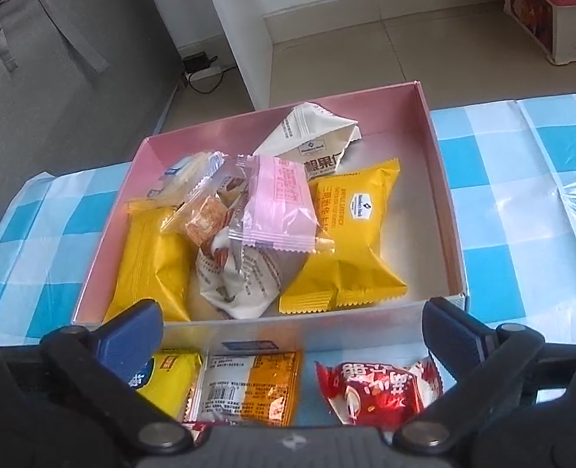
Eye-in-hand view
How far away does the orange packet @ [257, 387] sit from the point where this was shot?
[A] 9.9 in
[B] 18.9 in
A

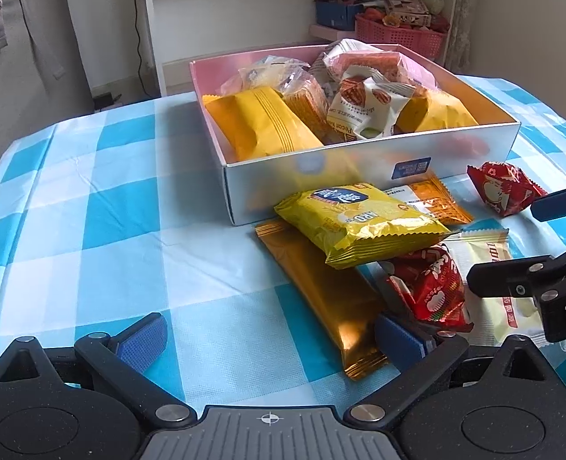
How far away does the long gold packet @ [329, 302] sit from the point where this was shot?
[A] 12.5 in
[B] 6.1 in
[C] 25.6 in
B

